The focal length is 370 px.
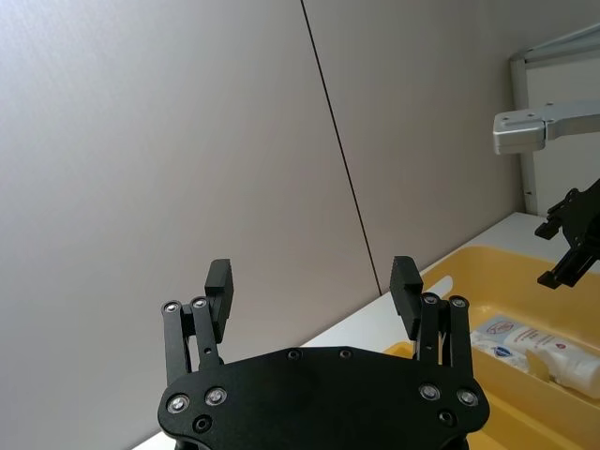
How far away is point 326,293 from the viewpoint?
685 millimetres

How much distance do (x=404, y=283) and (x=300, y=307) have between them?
1.682 ft

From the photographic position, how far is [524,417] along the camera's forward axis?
14.79 inches

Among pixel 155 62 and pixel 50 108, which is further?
pixel 155 62

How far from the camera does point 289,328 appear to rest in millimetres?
659

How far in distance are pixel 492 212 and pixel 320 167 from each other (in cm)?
47.5

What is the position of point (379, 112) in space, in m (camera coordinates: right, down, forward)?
(0.138, -0.195, 0.633)

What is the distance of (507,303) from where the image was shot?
0.591 m

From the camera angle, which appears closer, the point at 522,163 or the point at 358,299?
the point at 358,299

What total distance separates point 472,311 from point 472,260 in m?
0.093

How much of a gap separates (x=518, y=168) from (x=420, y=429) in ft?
2.941

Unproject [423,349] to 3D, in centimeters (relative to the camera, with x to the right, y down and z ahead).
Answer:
(4.8, 4.7, 14.2)

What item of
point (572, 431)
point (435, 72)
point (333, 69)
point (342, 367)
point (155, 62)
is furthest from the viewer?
point (435, 72)

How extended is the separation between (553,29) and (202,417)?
3.262ft

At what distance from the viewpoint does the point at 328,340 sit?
674mm

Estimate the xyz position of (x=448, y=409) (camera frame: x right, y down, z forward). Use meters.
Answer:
(0.045, 0.055, 0.110)

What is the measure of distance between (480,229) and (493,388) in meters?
0.503

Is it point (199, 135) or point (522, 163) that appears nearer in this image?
point (199, 135)

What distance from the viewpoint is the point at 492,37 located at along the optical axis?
707 mm

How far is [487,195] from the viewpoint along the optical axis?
0.816 m

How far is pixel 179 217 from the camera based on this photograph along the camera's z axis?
0.519m

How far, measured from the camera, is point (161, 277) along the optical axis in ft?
1.723

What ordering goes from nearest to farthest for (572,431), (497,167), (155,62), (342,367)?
1. (342,367)
2. (572,431)
3. (155,62)
4. (497,167)
